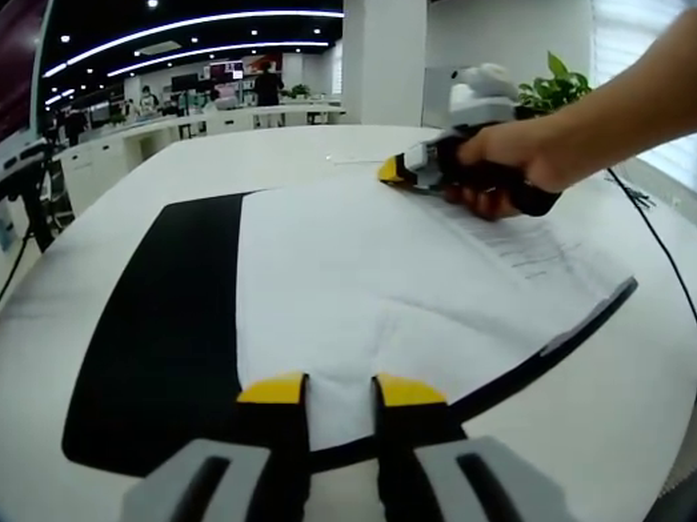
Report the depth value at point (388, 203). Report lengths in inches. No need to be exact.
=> About 11in.
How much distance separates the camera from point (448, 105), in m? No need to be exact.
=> About 2.91m.
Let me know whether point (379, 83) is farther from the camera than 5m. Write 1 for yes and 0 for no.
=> 0
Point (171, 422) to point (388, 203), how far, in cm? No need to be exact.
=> About 27cm.
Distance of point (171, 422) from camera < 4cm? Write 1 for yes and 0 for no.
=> 0
